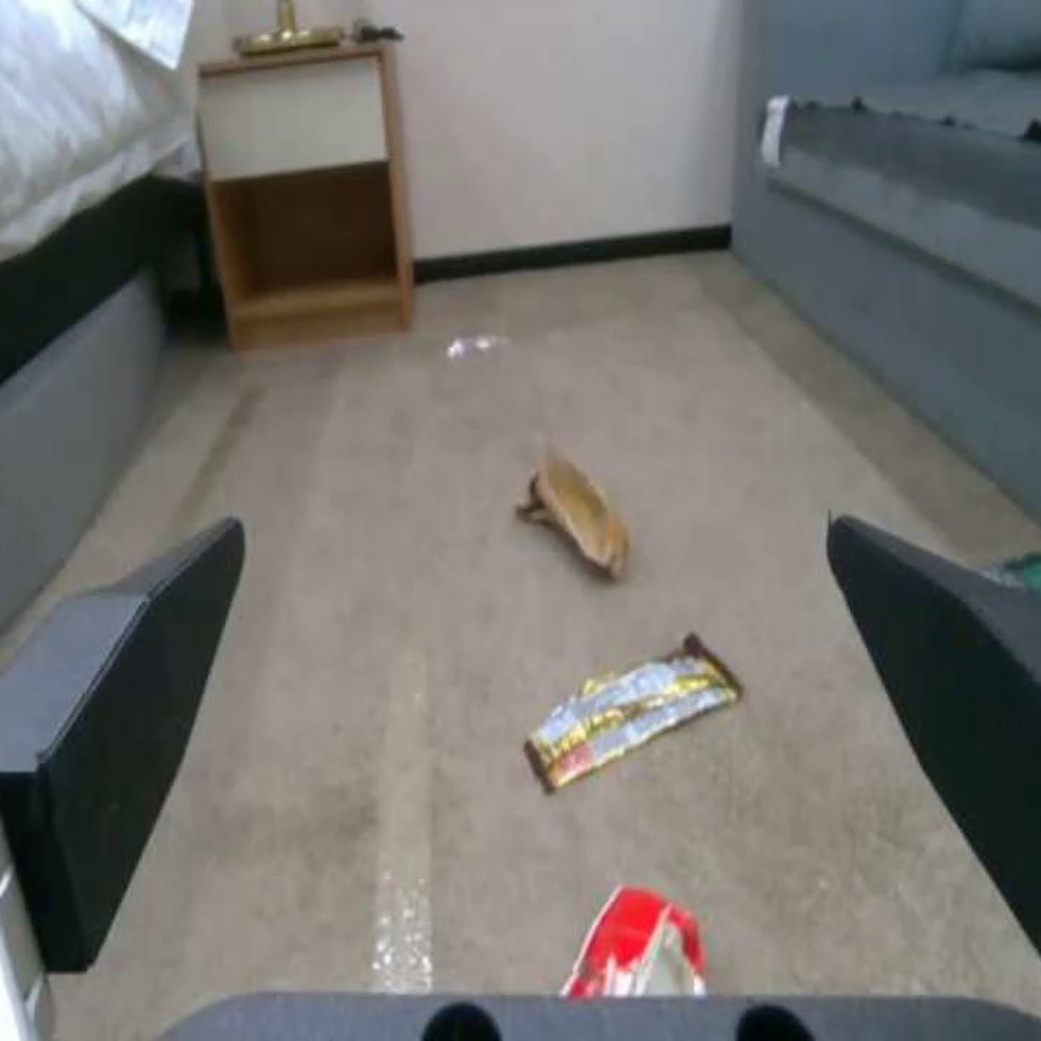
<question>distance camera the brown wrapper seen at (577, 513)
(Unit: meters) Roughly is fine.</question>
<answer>0.85 meters</answer>
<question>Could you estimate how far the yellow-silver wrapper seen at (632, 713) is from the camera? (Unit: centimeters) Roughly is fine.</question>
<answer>66 centimeters</answer>
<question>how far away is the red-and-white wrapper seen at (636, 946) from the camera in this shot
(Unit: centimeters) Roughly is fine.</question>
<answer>45 centimeters</answer>
